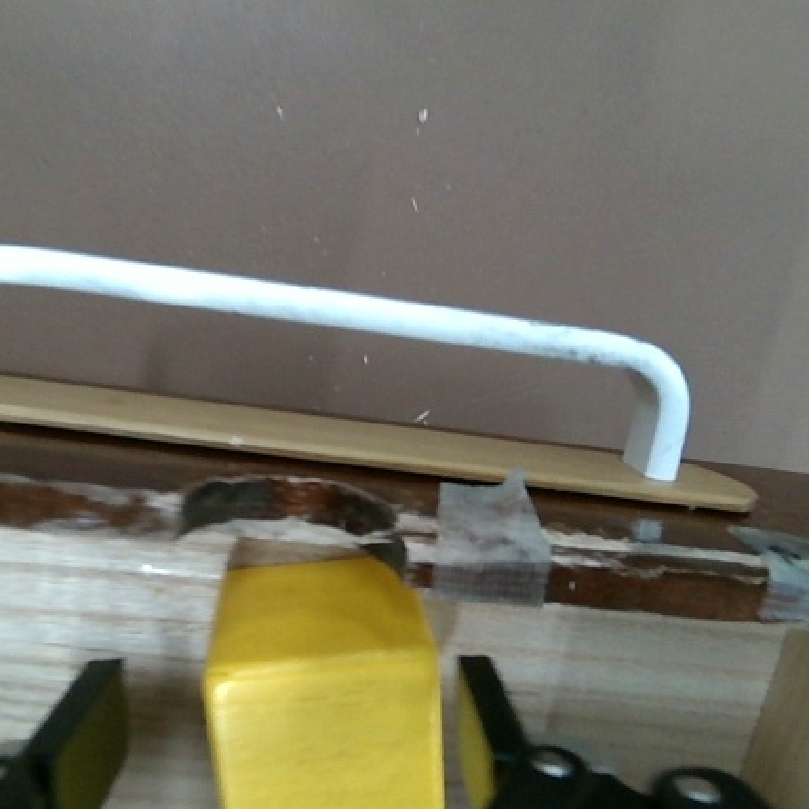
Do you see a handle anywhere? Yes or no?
Yes
